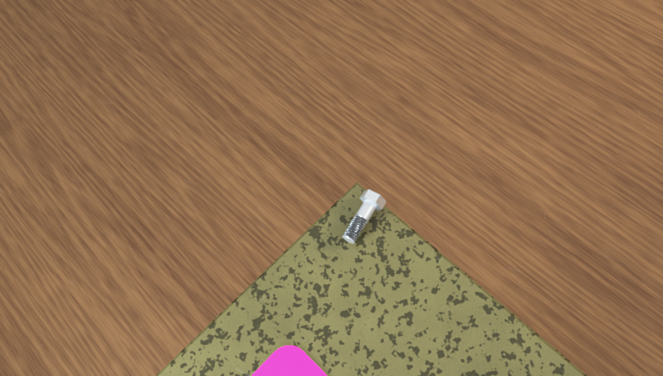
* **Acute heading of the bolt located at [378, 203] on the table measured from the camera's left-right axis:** 58°
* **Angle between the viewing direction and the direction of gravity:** 27°
